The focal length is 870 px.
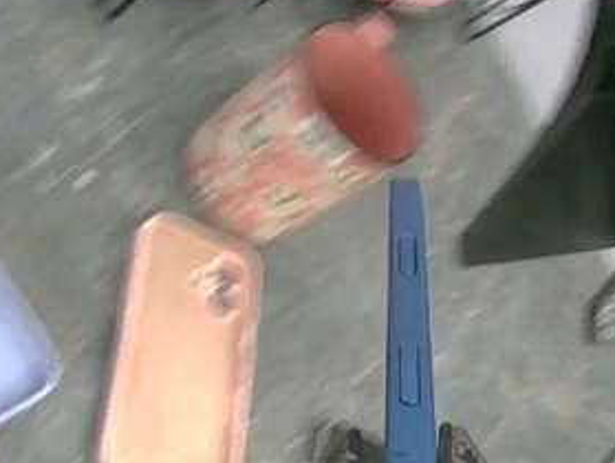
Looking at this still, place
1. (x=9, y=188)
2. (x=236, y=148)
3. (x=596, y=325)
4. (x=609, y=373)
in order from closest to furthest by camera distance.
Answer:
1. (x=596, y=325)
2. (x=9, y=188)
3. (x=236, y=148)
4. (x=609, y=373)

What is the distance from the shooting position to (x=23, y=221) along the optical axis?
1.502ft

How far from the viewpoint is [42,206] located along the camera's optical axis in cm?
46.9

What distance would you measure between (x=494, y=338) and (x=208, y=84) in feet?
0.939

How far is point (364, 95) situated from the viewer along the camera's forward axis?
0.492m

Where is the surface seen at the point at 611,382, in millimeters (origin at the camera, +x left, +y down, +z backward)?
(-276, 136, -752)

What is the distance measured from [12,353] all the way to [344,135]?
20.3cm

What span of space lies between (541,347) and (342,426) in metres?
0.241

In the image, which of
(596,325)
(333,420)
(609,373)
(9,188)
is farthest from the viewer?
(609,373)

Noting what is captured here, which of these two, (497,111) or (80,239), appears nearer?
(80,239)

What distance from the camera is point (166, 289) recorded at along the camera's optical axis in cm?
49.0

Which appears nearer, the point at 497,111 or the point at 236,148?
the point at 236,148

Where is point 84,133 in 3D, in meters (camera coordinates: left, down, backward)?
(0.121, -0.053, -0.503)

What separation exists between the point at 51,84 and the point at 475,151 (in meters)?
0.375

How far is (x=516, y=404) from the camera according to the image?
2.135 ft

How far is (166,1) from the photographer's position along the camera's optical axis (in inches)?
22.98

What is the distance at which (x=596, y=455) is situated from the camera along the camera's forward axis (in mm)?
694

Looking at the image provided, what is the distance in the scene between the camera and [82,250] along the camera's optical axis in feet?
1.548

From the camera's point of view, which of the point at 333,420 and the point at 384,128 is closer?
the point at 384,128

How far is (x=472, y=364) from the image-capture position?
0.636m

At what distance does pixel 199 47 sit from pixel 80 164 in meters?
0.135

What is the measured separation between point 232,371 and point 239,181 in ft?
0.353

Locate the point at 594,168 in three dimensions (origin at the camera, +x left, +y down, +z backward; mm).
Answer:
(-113, -25, -336)
